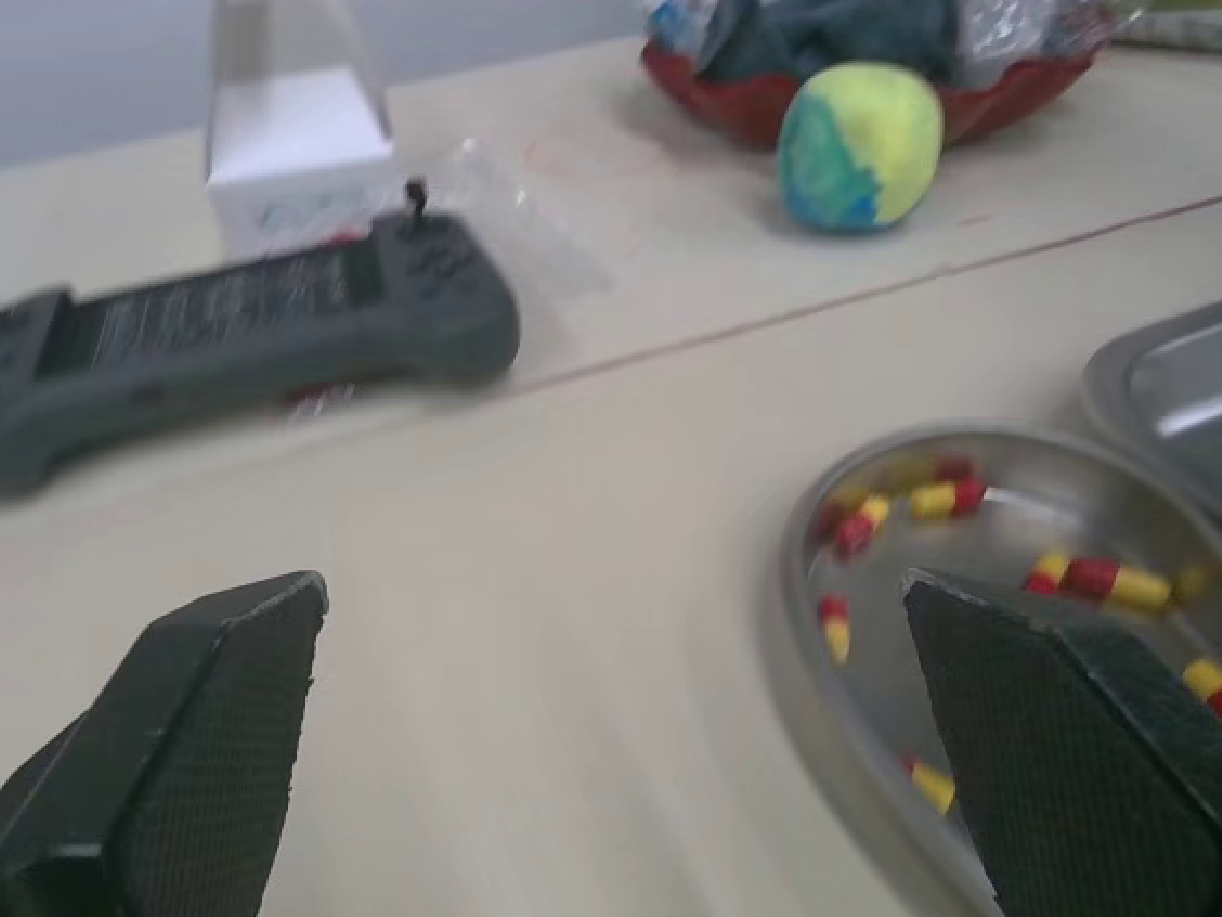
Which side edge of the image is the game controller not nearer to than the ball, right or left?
right

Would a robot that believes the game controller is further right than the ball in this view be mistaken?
yes

